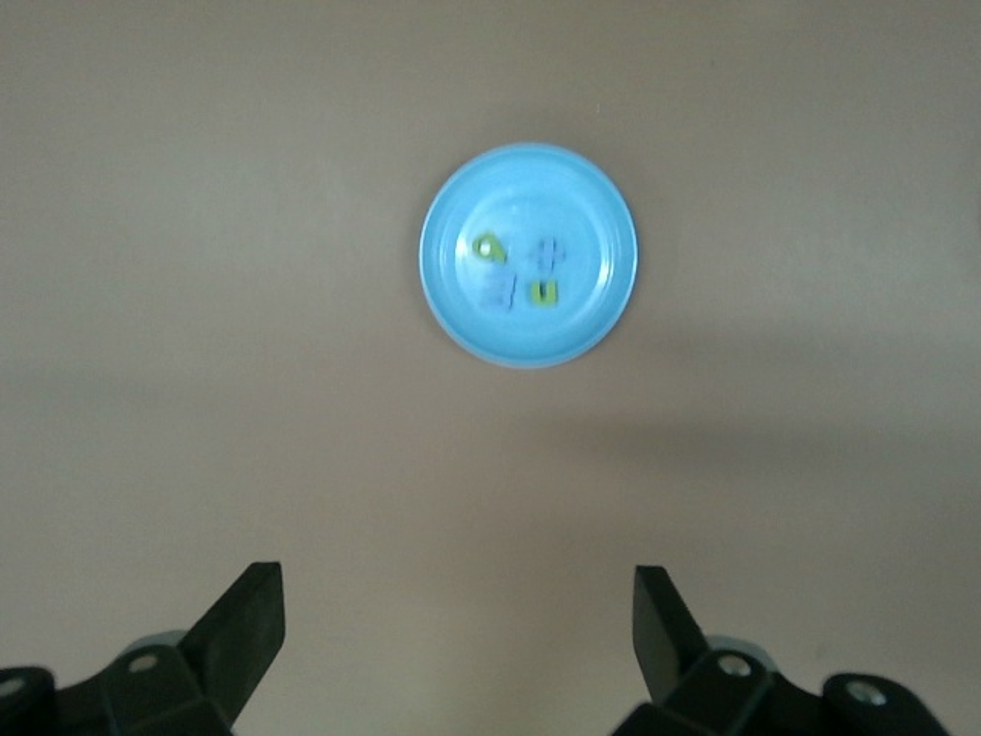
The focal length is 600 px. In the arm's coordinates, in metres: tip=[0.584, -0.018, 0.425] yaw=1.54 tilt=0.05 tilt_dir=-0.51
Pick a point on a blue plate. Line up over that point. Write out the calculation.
Blue plate: pixel (529, 255)
Spot straight below the gripper: (494, 382)
Offset right in the image ≈ 0.036 m
Offset up in the image ≈ 0.122 m
Image right, in the arm's axes = (cos(yaw), sin(yaw)) = (cos(1.54), sin(1.54)) = (0.031, 1.000)
Image up, in the arm's axes = (-sin(yaw), cos(yaw)) = (-1.000, 0.031)
Move = offset right × image right + offset up × image up = 0.036 × (0.031, 1.000) + 0.122 × (-1.000, 0.031) = (-0.121, 0.040) m
New position = tip + move = (0.584, -0.018) + (-0.121, 0.040) = (0.463, 0.022) m
Length of the move = √((-0.121)² + 0.040²) = 0.127 m
Lined up already (within 0.02 m)? 0.127 ≥ 0.02, so no
